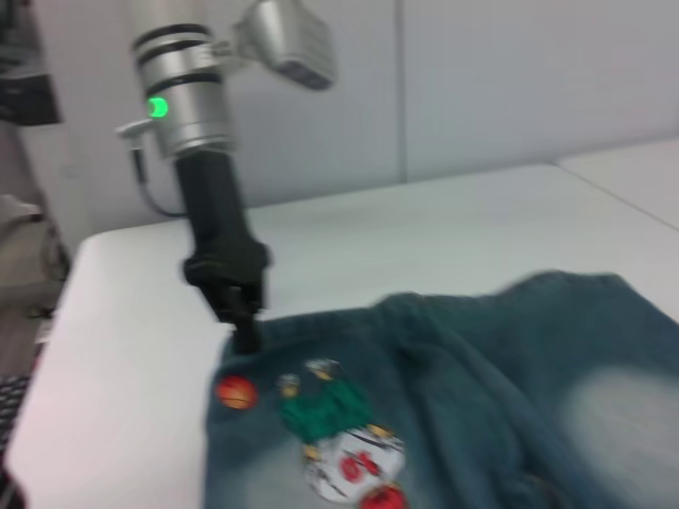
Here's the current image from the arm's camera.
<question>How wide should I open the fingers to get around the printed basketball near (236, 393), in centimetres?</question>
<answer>2.7</answer>
